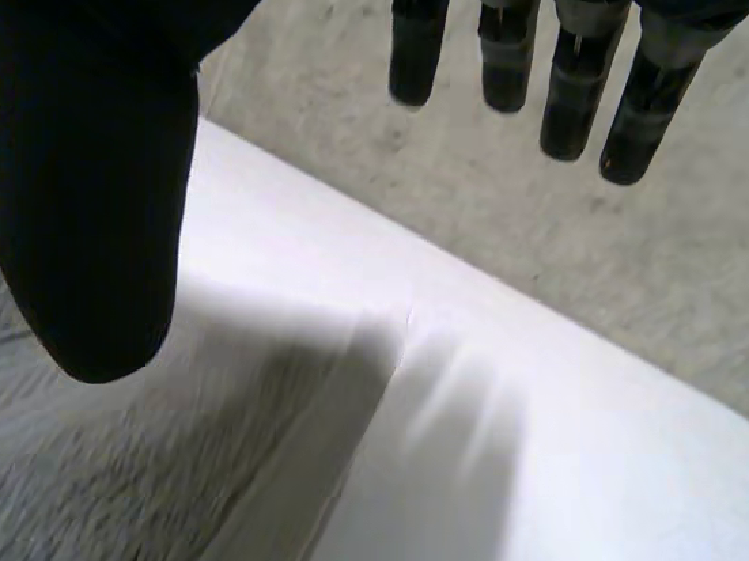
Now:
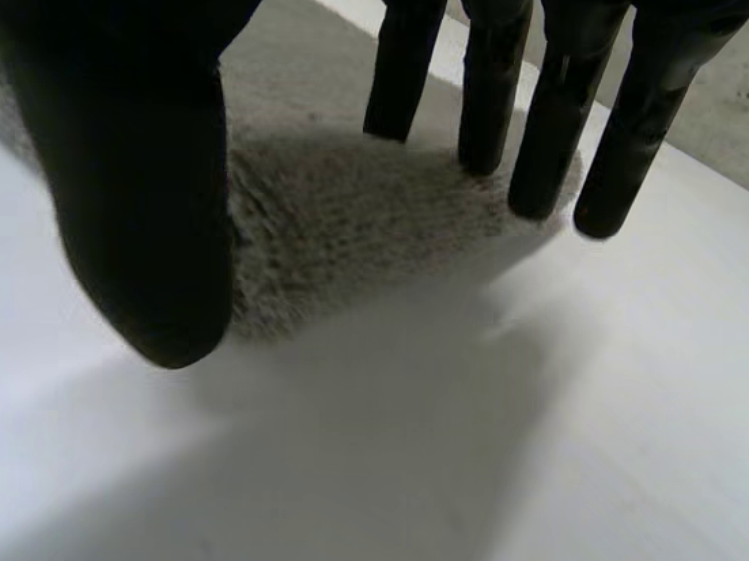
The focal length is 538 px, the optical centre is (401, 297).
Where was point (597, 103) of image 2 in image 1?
[254, 147]
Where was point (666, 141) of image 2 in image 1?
[330, 185]
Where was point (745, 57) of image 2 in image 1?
[385, 95]
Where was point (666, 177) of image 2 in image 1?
[296, 220]
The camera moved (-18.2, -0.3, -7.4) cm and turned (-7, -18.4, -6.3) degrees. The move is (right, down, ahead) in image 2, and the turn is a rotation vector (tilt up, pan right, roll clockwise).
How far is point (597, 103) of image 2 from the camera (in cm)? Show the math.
Match in image 1: (254, 147)
Lens distortion: small
Corrected for the turn = (254, 147) rotated by (7, 18.4, 6.3) degrees = (449, 73)
Shift in x = 449 - 597 = -148 px
Pixels from centre = 449 - 401 = 48 px
Depth = (focal length * move right - pixels from centre * move ahead) / shift = (538 * (-18.2) - 48 * (-7.4)) / (-148) = (-9791.6 - (-355.2)) / (-148) = -9436.4 / (-148) = 63.8 cm
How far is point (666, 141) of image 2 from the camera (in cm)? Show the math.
Match in image 1: (330, 185)
Lens distortion: small
Corrected for the turn = (330, 185) rotated by (7, 18.4, 6.3) degrees = (522, 114)
Shift in x = 522 - 666 = -144 px
Pixels from centre = 522 - 401 = 121 px
Depth = (focal length * move right - pixels from centre * move ahead) / shift = (538 * (-18.2) - 121 * (-7.4)) / (-144) = (-9791.6 - (-895.4)) / (-144) = -8896.2 / (-144) = 61.8 cm
